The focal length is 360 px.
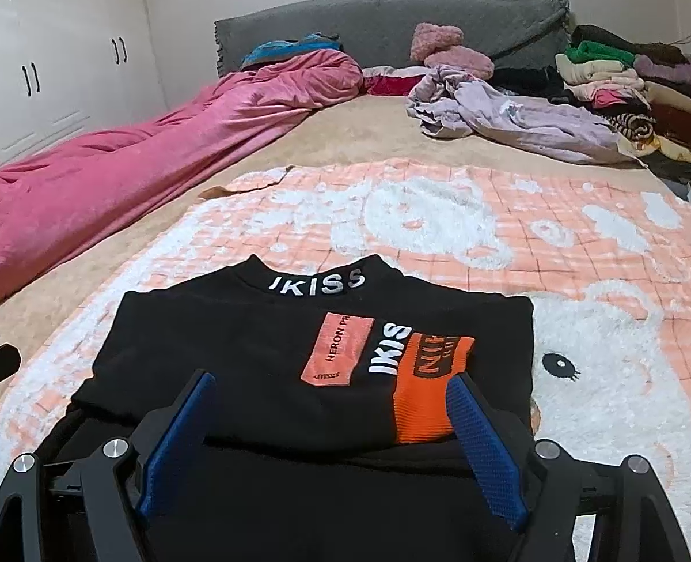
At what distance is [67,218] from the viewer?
1.733ft

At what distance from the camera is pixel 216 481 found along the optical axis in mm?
194

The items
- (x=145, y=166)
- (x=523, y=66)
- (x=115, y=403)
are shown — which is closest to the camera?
(x=115, y=403)

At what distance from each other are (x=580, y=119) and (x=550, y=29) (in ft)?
3.25

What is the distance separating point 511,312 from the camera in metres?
0.27

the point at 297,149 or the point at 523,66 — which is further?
the point at 523,66

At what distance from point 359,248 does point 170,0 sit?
2.90 meters

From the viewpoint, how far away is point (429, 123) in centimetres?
82.9

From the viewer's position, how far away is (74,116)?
1627 mm

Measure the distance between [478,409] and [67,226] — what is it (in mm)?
738

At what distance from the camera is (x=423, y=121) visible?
0.85m

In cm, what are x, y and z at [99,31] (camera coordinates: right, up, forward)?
(-172.4, 179.4, 157.3)

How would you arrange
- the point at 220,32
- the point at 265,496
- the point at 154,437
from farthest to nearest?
the point at 220,32, the point at 265,496, the point at 154,437

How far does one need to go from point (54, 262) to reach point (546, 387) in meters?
0.79

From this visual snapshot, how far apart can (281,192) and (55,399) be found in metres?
0.47

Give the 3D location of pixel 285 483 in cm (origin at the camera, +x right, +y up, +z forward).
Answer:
(-3.6, -12.7, 19.3)

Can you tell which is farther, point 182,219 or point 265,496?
point 182,219

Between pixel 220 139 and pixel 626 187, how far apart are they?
93.3cm

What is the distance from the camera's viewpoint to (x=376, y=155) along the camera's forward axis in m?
0.72

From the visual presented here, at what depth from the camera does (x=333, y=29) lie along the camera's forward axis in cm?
166.3

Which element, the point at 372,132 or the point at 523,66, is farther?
the point at 523,66

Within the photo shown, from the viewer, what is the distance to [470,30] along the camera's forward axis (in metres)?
1.46

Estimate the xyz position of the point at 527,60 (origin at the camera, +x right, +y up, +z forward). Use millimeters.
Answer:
(983, 1177, 1434)
